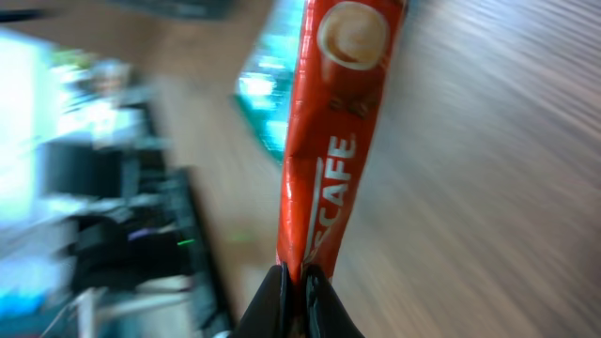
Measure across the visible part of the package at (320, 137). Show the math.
Actual size ≈ 2.2 cm
Edges: (287, 132), (369, 145)
Size in pixels = sqrt((369 - 287)^2 + (145 - 132)^2) = 83 px
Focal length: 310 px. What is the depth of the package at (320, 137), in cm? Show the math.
Distance from the camera = focal length * actual size / size in pixels = 310 * 2.2 / 83 = 8.2 cm
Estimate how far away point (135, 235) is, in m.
0.372
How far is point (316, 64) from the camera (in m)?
0.077
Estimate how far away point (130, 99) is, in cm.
217.3
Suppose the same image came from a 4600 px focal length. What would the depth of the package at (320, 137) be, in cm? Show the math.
Distance from the camera = focal length * actual size / size in pixels = 4600 * 2.2 / 83 = 121.9 cm
